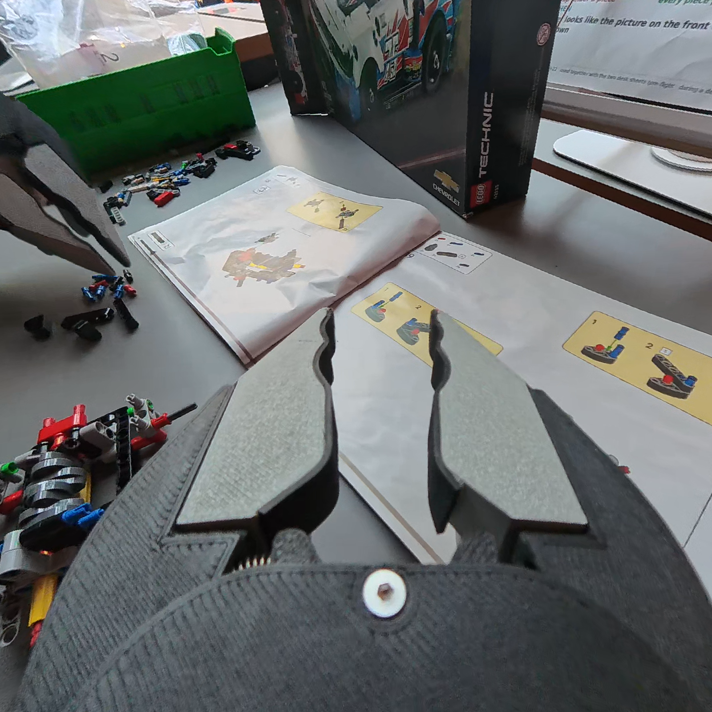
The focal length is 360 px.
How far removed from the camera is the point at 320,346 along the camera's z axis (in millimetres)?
111

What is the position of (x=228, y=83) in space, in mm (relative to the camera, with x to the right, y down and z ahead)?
(-180, -392, 520)

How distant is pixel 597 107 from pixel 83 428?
38.6 cm

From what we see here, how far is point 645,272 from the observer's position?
227 mm

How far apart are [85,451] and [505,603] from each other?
0.231m

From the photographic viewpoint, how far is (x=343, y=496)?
6.98 inches

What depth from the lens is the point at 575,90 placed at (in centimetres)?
24.8

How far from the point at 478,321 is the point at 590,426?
0.087 meters

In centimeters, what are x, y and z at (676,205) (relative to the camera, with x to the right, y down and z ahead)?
(26.0, -12.2, 26.6)

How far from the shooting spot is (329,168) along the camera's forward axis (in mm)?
423

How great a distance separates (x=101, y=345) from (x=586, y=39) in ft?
1.418

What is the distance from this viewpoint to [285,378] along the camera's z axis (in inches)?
3.88

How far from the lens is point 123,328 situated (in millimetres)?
299

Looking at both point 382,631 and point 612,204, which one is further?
point 612,204

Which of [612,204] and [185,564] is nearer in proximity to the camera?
[185,564]

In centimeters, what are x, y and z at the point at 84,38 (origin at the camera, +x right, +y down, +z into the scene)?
(-38.5, -45.7, 53.6)

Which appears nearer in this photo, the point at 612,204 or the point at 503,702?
the point at 503,702

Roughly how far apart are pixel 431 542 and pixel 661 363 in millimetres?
154

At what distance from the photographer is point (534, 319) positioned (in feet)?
0.709

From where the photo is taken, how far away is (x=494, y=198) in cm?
30.1

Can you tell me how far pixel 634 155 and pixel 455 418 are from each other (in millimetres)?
395
